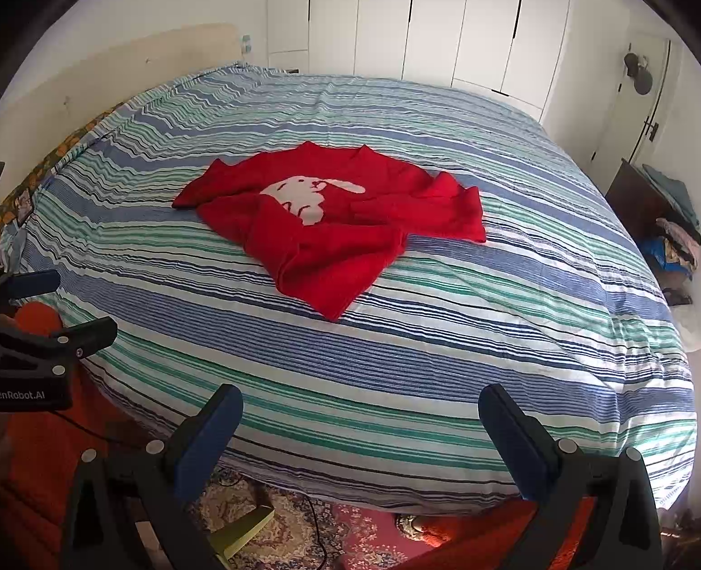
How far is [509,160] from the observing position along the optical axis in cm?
62.0

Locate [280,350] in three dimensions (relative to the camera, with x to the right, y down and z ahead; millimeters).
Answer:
(-74, 68, 277)

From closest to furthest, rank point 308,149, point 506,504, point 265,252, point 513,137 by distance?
point 506,504 → point 265,252 → point 308,149 → point 513,137

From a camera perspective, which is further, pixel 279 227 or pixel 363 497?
pixel 279 227

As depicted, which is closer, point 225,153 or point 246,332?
point 246,332

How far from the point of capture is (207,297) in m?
0.32

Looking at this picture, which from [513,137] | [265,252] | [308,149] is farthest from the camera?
[513,137]

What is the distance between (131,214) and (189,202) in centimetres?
17.9

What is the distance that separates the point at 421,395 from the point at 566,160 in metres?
1.09

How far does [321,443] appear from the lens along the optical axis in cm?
22.1

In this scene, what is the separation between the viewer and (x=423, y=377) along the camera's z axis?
0.861 ft

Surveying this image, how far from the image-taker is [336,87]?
105.8 centimetres

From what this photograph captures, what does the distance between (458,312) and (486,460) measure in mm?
174

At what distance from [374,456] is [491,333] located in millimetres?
195

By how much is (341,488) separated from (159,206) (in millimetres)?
601

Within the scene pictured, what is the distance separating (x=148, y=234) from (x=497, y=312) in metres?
0.58

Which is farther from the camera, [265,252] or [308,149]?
[308,149]

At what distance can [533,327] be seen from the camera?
302 millimetres

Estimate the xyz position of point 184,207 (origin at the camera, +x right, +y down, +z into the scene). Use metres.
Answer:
(-0.322, -0.155, 0.452)

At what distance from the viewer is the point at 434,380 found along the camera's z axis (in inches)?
10.25

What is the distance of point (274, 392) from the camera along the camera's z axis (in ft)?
0.81

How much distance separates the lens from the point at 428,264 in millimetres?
360

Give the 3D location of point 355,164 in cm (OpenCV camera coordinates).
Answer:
(0.9, -24.7, 53.0)
